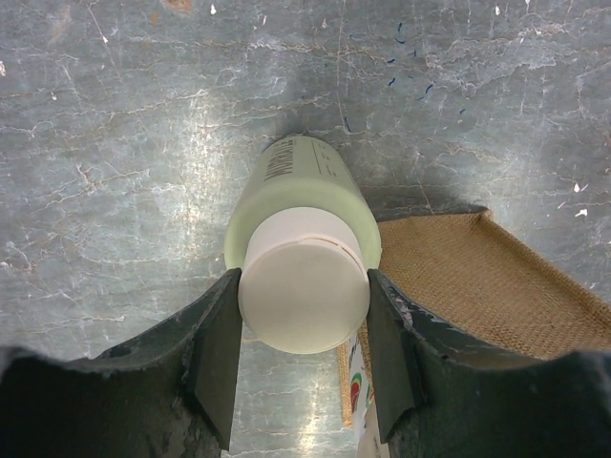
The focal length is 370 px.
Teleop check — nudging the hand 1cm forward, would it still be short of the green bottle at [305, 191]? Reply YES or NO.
YES

